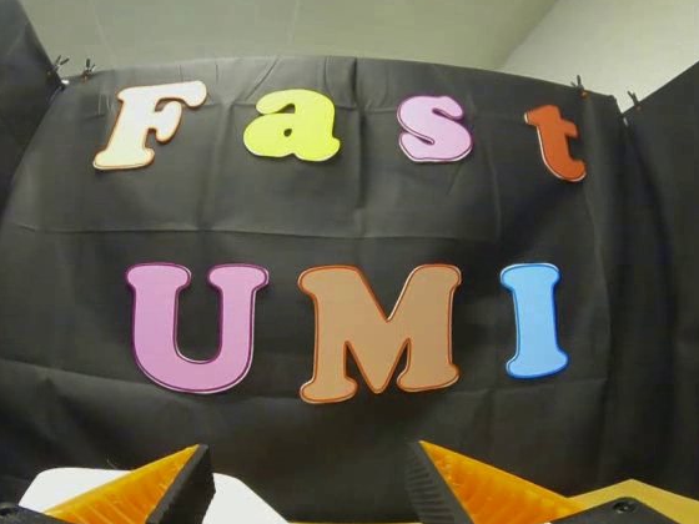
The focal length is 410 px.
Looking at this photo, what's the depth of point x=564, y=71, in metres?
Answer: 1.502 m
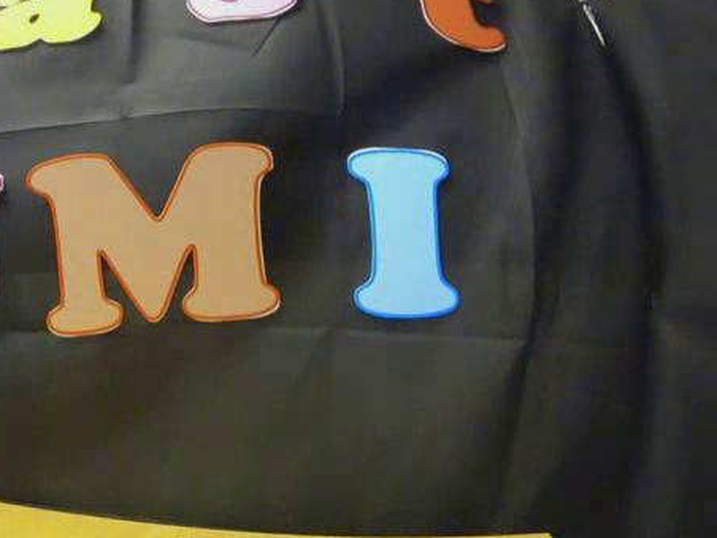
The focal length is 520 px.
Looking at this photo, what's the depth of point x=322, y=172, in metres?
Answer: 0.798 m
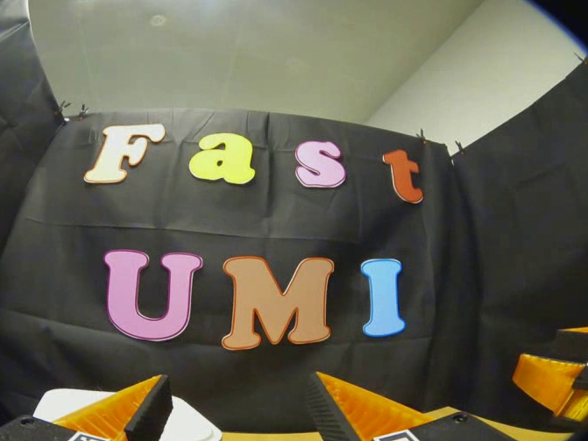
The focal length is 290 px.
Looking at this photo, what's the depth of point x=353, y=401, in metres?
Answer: 0.104 m
